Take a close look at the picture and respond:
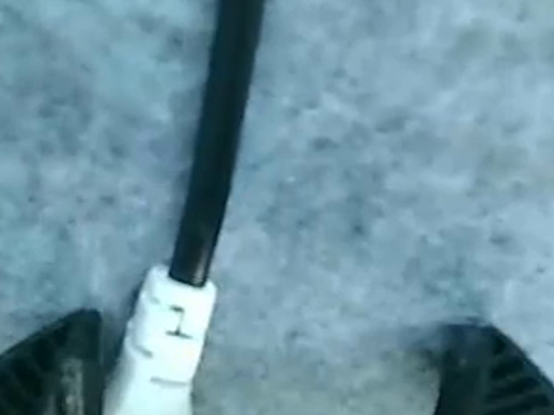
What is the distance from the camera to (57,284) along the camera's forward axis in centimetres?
11.1

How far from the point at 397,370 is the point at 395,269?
0.016m

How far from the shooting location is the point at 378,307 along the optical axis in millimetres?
118

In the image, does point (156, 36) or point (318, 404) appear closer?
point (156, 36)

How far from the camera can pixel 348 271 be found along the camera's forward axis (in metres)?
0.115

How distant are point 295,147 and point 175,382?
0.035 meters

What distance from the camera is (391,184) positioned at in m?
0.110

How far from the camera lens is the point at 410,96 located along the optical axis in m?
0.105

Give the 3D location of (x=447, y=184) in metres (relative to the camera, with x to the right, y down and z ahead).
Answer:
(0.021, -0.003, 0.111)

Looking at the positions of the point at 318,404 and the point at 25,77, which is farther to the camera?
the point at 318,404

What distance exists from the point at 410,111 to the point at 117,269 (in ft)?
0.139

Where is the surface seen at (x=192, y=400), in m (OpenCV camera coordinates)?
(-0.012, 0.028, 0.122)

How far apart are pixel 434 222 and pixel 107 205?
42 mm

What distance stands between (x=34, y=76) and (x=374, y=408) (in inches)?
2.65

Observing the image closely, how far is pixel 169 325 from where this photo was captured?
110 mm

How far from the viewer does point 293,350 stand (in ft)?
0.392

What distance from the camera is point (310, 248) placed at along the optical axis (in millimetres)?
112

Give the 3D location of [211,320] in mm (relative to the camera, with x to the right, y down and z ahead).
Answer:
(-9, 15, 116)

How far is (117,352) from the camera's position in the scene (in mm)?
114
